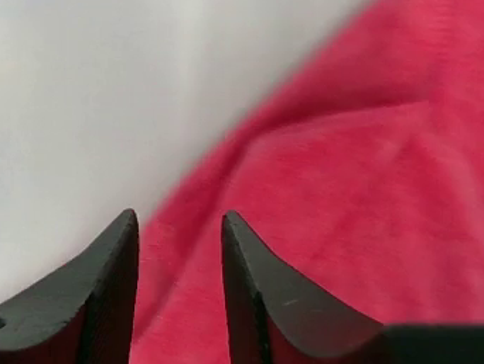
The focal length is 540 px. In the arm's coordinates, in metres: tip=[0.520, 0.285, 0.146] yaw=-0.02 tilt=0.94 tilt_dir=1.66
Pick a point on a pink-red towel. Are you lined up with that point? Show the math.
Pink-red towel: pixel (392, 182)
Going straight down, the gripper lands at: (213, 203)
Offset right in the image ≈ 0.089 m
Offset up in the image ≈ 0.011 m
Image right, in the arm's axes = (cos(yaw), sin(yaw)) = (cos(-0.02), sin(-0.02)) = (1.000, -0.020)
Image up, in the arm's axes = (-sin(yaw), cos(yaw)) = (0.020, 1.000)
Move = offset right × image right + offset up × image up = 0.089 × (1.000, -0.020) + 0.011 × (0.020, 1.000) = (0.089, 0.009) m
Target = tip + move = (0.520, 0.285) + (0.089, 0.009) = (0.609, 0.294) m
Distance to move = √(0.089² + 0.009²) = 0.089 m
Lined up (within 0.02 m)? 0.089 ≥ 0.02, so no
